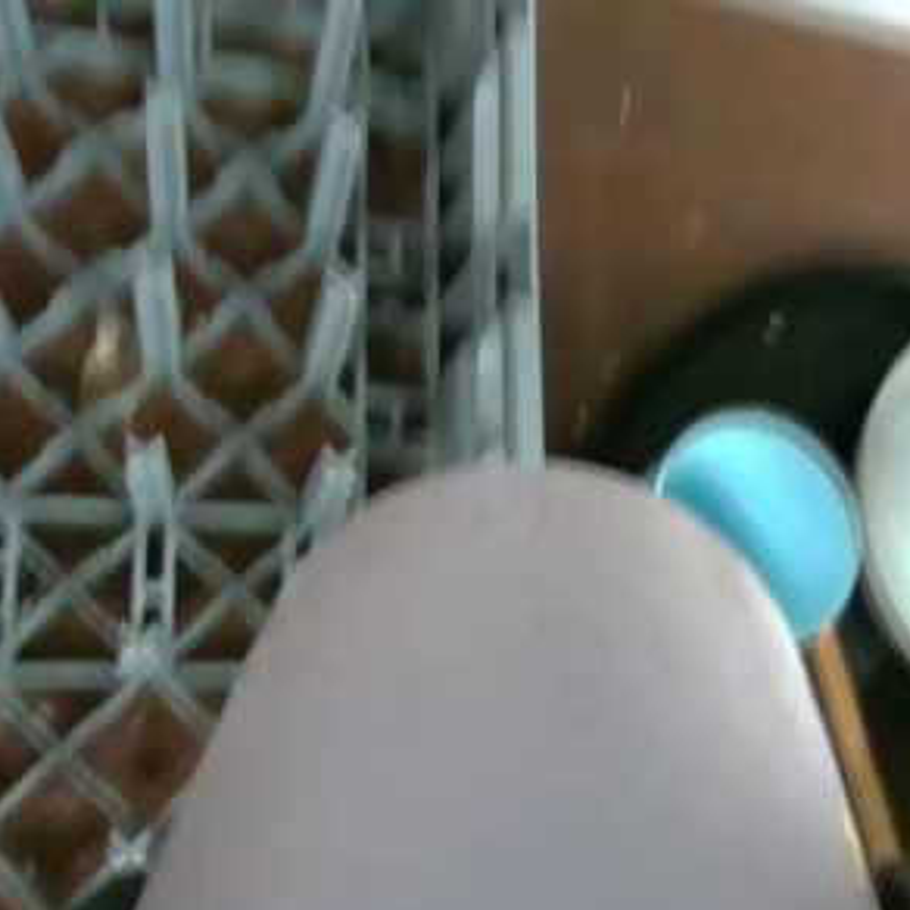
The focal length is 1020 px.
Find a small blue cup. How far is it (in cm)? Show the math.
Position in the image: (752, 472)
Edges: (696, 422), (855, 585)
Apparent span = sqrt((855 - 696)^2 + (585 - 422)^2) = 228 px
True span ≈ 7.6 cm
Distance from the camera = focal length * true span / apparent span = 1020 * 7.6 / 228 = 34.0 cm
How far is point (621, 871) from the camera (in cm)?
6.5
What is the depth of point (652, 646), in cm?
8.1
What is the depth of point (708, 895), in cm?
6.6
